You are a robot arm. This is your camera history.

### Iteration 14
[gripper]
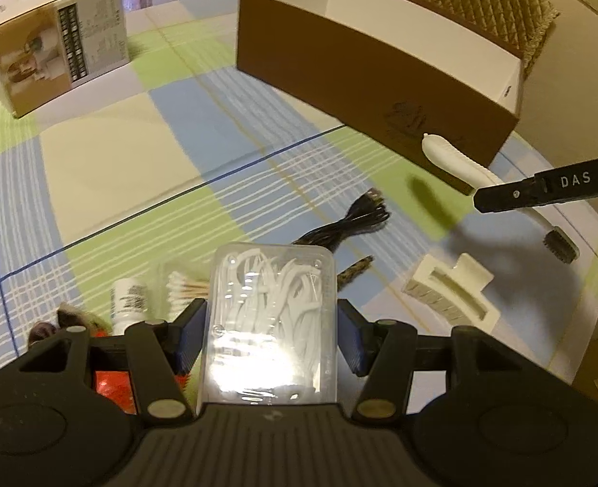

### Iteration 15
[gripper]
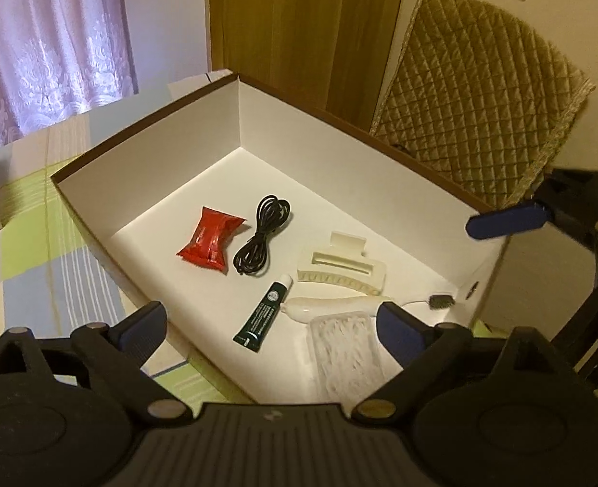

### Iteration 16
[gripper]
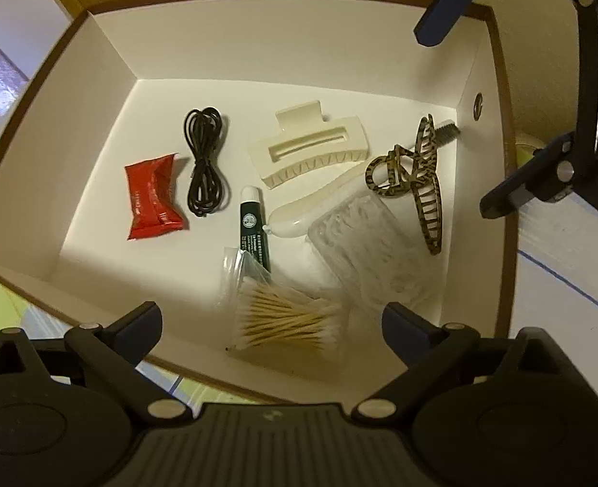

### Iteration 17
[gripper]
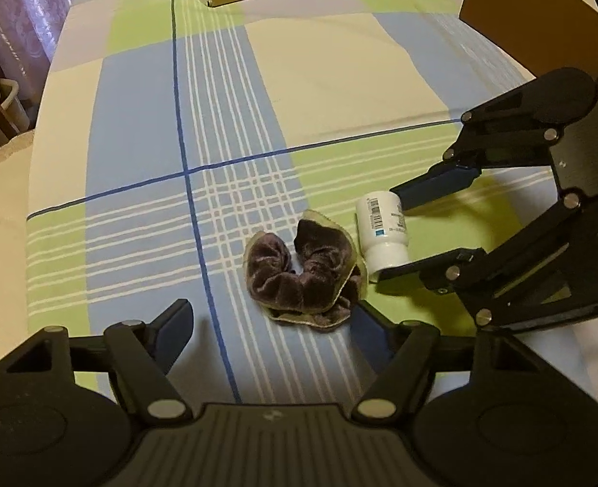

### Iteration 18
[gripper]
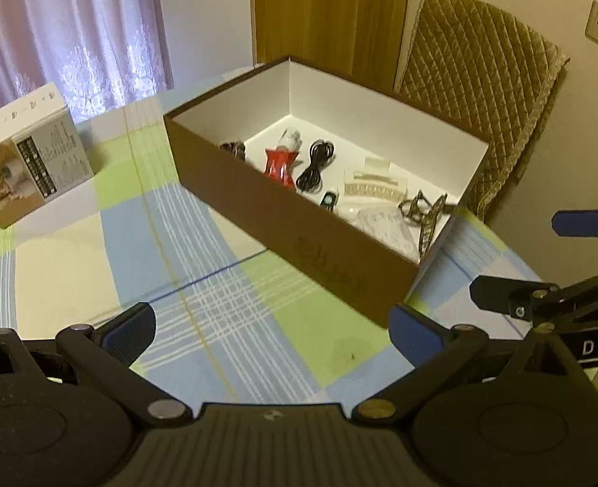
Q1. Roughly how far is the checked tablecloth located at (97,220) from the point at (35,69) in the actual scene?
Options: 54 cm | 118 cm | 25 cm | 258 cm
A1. 118 cm

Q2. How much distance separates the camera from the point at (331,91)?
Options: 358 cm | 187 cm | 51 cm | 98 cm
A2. 51 cm

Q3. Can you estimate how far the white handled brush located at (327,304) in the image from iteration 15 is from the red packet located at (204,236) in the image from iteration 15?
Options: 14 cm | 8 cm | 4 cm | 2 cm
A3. 14 cm

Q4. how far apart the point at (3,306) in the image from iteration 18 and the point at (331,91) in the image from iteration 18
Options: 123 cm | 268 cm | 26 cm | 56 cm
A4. 56 cm

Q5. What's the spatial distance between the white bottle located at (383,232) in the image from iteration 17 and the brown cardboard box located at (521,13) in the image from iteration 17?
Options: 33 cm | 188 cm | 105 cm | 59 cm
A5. 33 cm

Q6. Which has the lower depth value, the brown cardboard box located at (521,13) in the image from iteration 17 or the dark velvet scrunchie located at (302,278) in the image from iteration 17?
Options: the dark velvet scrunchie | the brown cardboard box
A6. the dark velvet scrunchie

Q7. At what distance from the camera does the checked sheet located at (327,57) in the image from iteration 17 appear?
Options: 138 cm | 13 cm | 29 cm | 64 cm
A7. 29 cm

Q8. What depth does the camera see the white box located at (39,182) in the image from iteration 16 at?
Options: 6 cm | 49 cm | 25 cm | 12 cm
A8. 25 cm

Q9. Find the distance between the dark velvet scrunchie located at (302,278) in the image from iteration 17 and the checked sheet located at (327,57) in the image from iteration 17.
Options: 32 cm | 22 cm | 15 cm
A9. 22 cm

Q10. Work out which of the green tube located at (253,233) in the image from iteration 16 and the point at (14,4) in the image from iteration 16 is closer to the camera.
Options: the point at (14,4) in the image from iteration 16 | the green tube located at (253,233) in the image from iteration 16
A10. the green tube located at (253,233) in the image from iteration 16

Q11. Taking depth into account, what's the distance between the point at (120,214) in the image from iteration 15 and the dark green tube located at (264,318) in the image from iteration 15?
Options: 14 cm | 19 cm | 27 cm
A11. 19 cm

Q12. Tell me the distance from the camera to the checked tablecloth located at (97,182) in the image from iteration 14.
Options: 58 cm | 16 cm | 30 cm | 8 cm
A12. 30 cm

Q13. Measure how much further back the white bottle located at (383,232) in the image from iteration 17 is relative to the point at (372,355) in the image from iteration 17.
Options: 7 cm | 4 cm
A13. 7 cm

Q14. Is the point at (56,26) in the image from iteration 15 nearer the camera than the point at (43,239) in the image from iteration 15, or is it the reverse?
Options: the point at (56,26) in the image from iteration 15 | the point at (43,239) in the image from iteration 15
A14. the point at (43,239) in the image from iteration 15

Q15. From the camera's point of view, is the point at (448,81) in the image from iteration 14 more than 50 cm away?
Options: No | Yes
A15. No

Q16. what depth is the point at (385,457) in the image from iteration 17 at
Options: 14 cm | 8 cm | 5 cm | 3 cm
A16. 5 cm

